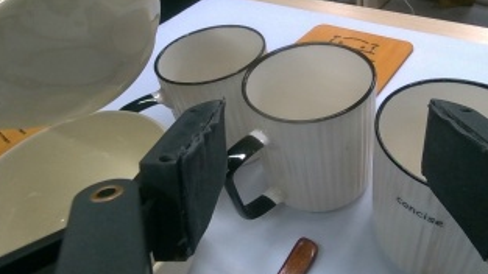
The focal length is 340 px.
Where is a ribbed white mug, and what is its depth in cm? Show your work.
Location: (309, 83)
Endpoints: (298, 208), (305, 43)
Size in the image = sqrt((305 - 298)^2 + (208 - 43)^2) = 165 px
Real size: about 12.0 cm
Depth = focal length * real size / size in the image = 340 * 12.0 / 165 = 24.7 cm
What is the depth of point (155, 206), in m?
0.068
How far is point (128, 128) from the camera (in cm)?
21.9
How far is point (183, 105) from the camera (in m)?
0.243
